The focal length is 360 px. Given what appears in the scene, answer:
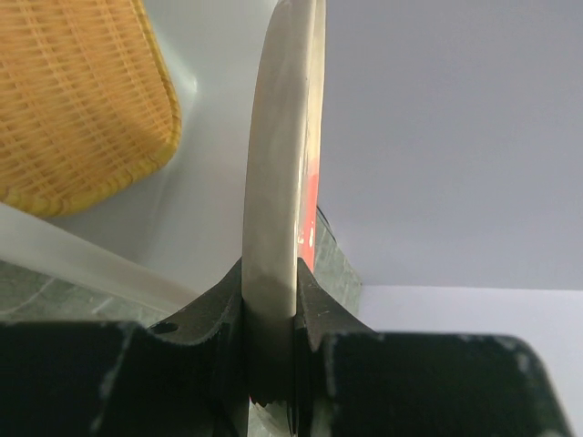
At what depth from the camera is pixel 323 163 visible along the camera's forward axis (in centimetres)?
63.5

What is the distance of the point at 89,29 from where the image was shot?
276mm

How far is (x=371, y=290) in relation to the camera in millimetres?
1072

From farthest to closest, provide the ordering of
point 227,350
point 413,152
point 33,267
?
point 413,152 > point 33,267 > point 227,350

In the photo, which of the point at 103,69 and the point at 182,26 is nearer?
the point at 103,69

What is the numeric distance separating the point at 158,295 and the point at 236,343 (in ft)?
0.42

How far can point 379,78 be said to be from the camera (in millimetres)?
449

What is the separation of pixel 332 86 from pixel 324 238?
0.39 metres

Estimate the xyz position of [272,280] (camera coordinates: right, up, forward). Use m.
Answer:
(-0.005, -0.016, 0.094)

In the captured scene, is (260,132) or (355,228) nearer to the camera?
(260,132)

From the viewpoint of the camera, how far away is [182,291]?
8.32 inches

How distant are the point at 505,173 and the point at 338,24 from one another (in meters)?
0.36

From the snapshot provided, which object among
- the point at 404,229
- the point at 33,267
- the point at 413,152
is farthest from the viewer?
the point at 404,229

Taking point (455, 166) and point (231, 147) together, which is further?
point (455, 166)

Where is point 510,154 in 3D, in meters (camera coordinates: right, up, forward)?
(0.322, 0.097, 0.517)

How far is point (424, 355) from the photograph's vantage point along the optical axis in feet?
0.11

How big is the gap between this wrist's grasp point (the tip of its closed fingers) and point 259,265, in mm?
55

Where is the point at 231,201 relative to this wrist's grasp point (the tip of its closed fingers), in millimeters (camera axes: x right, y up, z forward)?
(-48, 35, 182)

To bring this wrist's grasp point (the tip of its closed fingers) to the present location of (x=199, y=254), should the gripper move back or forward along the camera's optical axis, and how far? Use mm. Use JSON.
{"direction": "forward", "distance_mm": 172}

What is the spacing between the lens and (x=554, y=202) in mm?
592

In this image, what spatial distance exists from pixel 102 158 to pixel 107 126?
29mm

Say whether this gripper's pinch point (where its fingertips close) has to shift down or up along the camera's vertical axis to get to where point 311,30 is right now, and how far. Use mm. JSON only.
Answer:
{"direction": "up", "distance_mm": 72}

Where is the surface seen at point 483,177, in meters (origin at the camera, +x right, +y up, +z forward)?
(0.314, 0.070, 0.577)

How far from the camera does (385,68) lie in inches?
17.11

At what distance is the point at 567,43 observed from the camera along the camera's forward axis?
14.28 inches

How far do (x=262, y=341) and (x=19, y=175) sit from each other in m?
0.22
